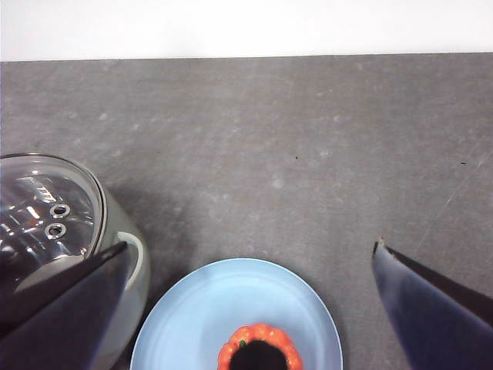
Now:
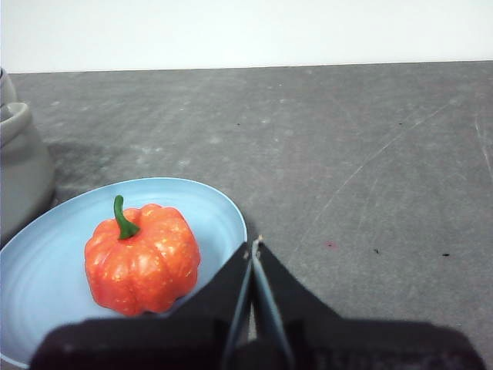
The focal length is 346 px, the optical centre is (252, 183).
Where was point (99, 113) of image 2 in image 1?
[153, 136]
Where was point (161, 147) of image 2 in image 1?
[227, 193]
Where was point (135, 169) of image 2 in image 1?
[211, 225]
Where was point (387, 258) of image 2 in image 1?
hidden
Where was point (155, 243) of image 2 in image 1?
out of view
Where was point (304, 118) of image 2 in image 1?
[363, 149]
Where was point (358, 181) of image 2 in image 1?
[427, 251]
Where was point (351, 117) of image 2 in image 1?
[412, 150]
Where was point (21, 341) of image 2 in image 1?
out of view
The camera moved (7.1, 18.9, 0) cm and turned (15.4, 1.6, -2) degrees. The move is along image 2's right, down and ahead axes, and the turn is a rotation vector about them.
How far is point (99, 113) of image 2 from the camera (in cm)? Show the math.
Match in image 1: (153, 136)
Lens distortion: small
Corrected for the turn = (153, 136) rotated by (-15.4, -1.6, 2) degrees = (143, 226)
Disparity in y = 226 − 113 = 113 px
Pixels from centre = 226 − 183 = 43 px
Depth = (focal length × move down − pixels from centre × move ahead) / disparity = (346 × 18.9 − 43 × 0) / 113 = (6539.4 − 0) / 113 = 6539.4 / 113 = 57.9 cm
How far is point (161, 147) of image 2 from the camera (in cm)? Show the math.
Match in image 1: (227, 193)
Lens distortion: small
Corrected for the turn = (227, 193) rotated by (-15.4, -1.6, 2) degrees = (214, 288)
Disparity in y = 288 − 147 = 141 px
Pixels from centre = 288 − 183 = 105 px
Depth = (focal length × move down − pixels from centre × move ahead) / disparity = (346 × 18.9 − 105 × 0) / 141 = (6539.4 − 0) / 141 = 6539.4 / 141 = 46.4 cm
